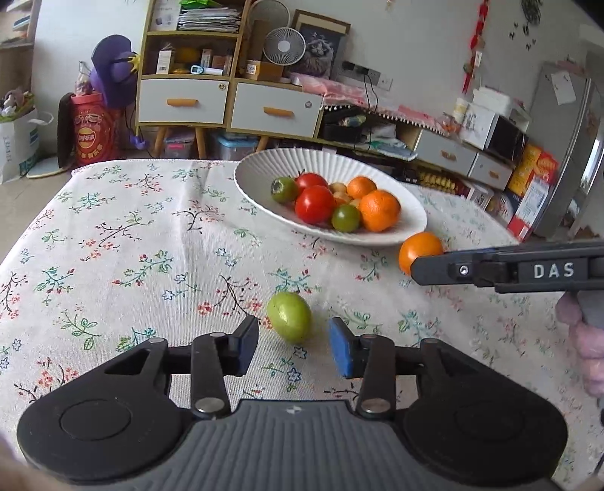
Please determine how far apart the spot at pixel (346, 72) and the spot at pixel (160, 413) are.
(A) 61.5 inches (B) 124.0 inches (C) 30.5 inches
A

How far off is the spot at pixel (119, 82) from whoever took this picture?
(A) 71.7 inches (B) 15.0 inches (C) 32.8 inches (D) 6.9 inches
C

Please tell me the depth of the spot at pixel (321, 376) as seen from the camera.
(A) 6.5 inches (B) 4.1 inches
A

depth from camera for the spot at pixel (160, 413)
(A) 2.1 inches (B) 1.4 inches
A

I'd like the distance from the camera to the spot at pixel (346, 72).
(A) 47.7 inches (B) 97.7 inches
A

The spot at pixel (327, 380) is how far from the camera?
(A) 6.4 inches (B) 31.1 inches (C) 10.8 inches (D) 18.3 inches
A

In terms of depth, which comes first from the camera: the spot at pixel (340, 49) or the spot at pixel (271, 302)?
(A) the spot at pixel (271, 302) (B) the spot at pixel (340, 49)
A

Estimate the real-world distance between the spot at pixel (327, 380) and the spot at pixel (271, 302).
(A) 0.8 inches (B) 2.4 inches (C) 1.4 inches
B

